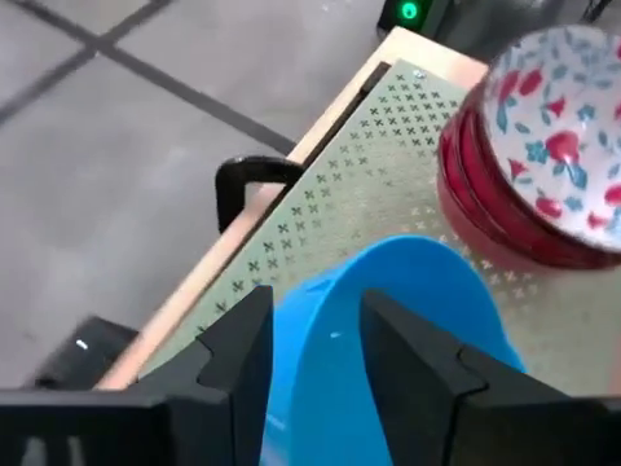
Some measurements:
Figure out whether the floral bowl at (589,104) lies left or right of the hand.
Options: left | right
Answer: right
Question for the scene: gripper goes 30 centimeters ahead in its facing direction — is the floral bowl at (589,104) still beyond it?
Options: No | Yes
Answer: No
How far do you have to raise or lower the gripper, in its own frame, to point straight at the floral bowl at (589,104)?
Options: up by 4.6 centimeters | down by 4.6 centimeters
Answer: up by 4.6 centimeters
